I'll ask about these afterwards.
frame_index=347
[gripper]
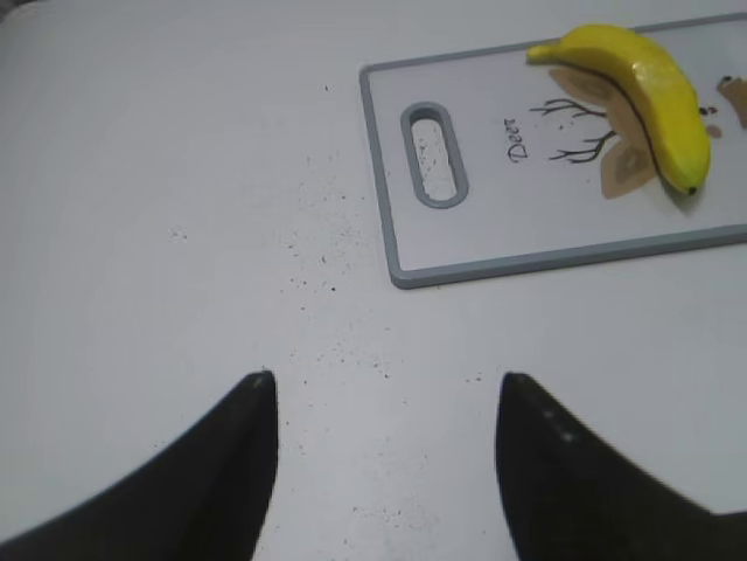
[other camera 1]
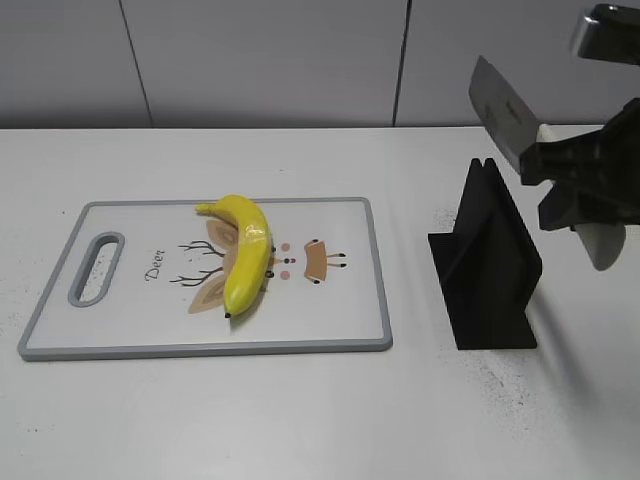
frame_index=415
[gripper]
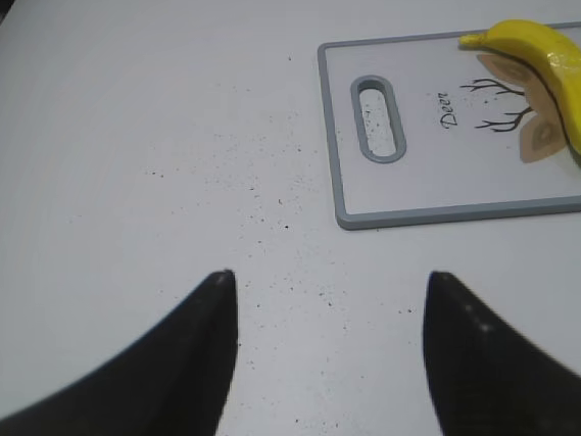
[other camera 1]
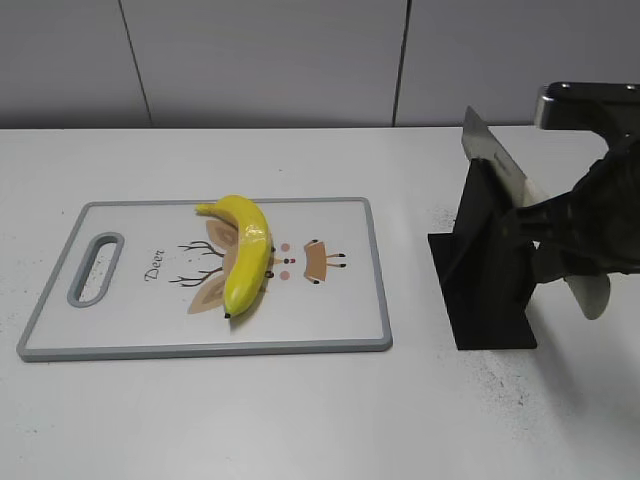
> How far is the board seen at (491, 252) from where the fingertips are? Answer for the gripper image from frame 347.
about 28 cm
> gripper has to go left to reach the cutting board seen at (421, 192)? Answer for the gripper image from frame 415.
no
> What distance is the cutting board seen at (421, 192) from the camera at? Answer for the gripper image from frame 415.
about 40 cm
